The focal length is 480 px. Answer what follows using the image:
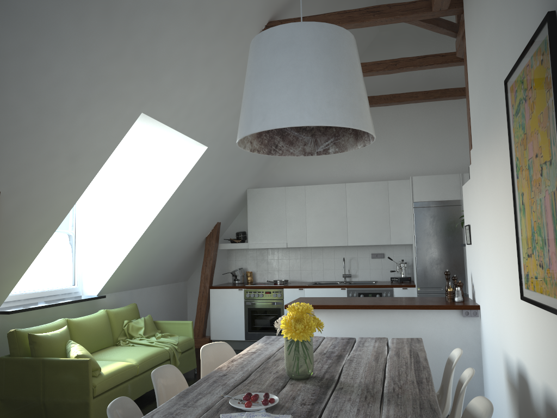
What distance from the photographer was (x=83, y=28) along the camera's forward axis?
117 inches

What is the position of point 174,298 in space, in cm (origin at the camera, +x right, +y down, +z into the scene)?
(-162, 139, 750)

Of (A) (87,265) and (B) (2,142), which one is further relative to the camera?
(A) (87,265)

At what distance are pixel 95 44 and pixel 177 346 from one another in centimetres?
331

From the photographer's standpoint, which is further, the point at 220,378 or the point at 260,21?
the point at 260,21

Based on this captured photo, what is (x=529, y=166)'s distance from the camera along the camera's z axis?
2.24 m

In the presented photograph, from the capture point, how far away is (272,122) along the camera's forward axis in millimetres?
2138

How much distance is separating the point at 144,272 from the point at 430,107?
15.6 ft

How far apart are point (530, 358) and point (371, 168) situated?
5.08 metres

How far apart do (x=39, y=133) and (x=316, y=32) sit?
2.09m

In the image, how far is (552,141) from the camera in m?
1.90

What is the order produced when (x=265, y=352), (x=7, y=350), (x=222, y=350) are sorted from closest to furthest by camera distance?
(x=265, y=352)
(x=222, y=350)
(x=7, y=350)

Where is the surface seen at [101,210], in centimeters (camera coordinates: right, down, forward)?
(-208, 2, 566)

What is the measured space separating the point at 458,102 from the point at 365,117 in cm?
554

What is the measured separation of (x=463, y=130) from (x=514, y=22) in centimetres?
485

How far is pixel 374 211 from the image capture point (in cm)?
687

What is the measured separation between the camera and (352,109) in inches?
85.9

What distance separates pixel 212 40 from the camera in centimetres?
413

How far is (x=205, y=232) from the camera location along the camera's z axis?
23.5ft

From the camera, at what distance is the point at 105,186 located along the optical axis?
567 centimetres

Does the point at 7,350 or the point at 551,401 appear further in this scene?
the point at 7,350

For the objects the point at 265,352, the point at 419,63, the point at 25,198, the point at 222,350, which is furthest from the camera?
the point at 419,63

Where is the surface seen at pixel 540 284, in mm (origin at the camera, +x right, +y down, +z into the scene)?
(1180, 342, 2173)
